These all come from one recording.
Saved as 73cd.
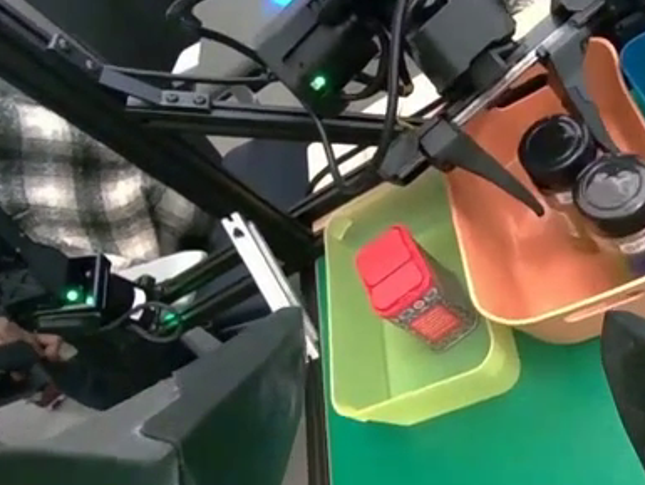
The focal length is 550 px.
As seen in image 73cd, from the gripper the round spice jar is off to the right.
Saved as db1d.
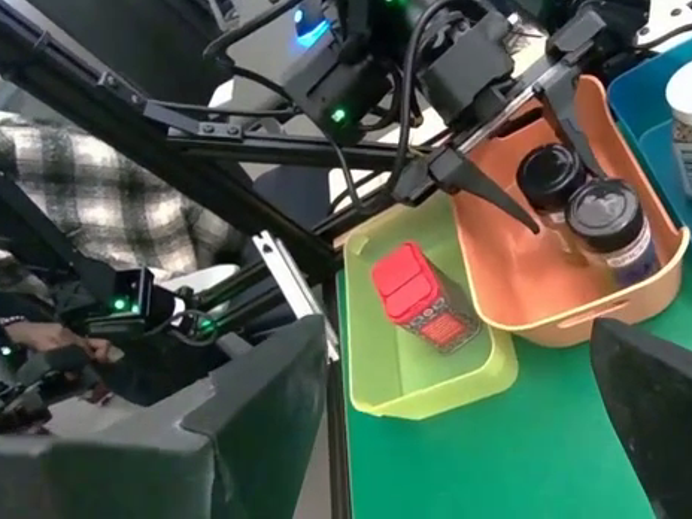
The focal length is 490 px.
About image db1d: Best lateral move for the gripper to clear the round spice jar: left.
